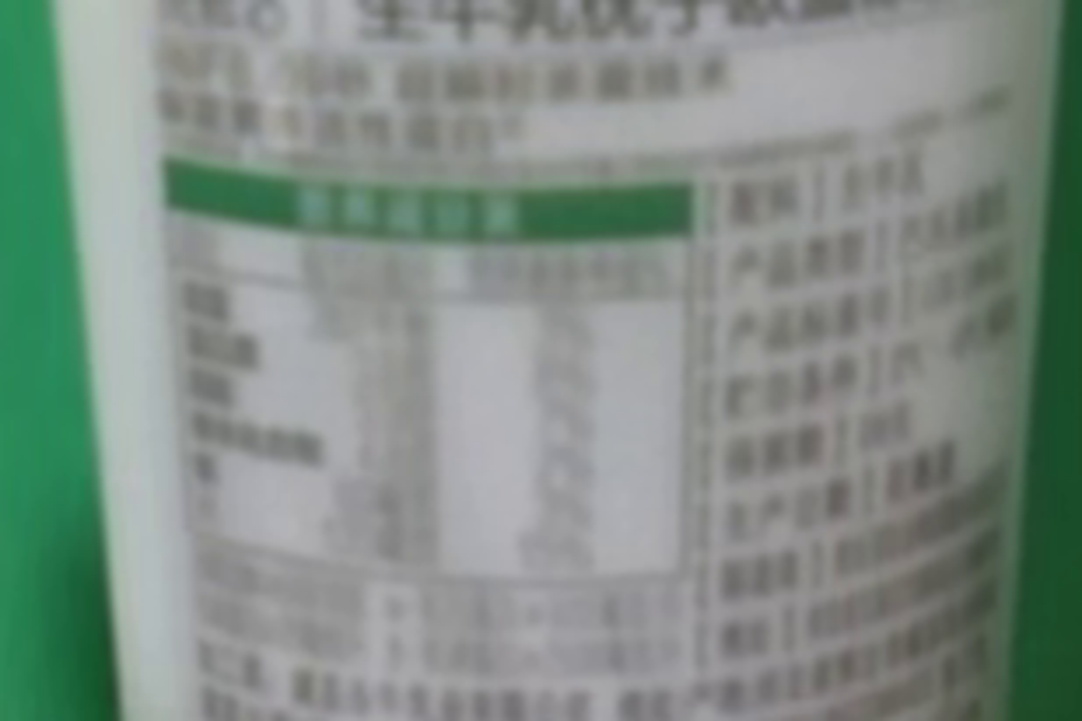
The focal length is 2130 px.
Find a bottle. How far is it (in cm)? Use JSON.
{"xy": [558, 236], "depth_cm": 10.1}
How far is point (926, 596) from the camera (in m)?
0.114
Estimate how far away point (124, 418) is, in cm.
11.8
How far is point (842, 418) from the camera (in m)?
0.107
